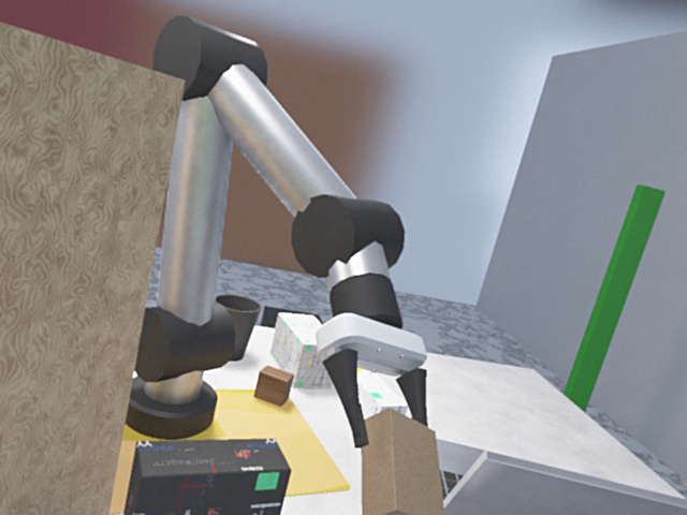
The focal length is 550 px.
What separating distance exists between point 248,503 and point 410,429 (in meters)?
0.182

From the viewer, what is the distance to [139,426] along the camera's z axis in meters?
0.636

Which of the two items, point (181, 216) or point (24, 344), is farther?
point (181, 216)

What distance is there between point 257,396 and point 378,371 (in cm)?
29.6

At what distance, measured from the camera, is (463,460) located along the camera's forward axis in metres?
0.738

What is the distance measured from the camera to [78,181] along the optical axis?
0.314 metres

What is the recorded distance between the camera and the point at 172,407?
64.8 centimetres

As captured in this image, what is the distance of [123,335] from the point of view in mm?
404

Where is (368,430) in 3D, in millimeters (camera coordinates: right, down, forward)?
(22, 152, 482)

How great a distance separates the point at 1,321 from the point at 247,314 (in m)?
0.579

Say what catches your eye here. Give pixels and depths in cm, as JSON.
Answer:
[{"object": "box", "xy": [300, 351], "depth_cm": 84.1}, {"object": "block", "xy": [274, 385], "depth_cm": 77.9}]

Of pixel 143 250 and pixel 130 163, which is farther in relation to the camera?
pixel 143 250

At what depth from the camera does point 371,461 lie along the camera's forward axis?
1.510 feet

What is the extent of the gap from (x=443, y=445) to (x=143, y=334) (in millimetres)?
428

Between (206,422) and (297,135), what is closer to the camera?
(297,135)

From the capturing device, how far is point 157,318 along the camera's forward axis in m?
0.621

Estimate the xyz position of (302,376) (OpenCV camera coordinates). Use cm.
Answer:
(-6.4, 18.3, 84.8)

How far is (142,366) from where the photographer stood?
2.102 ft
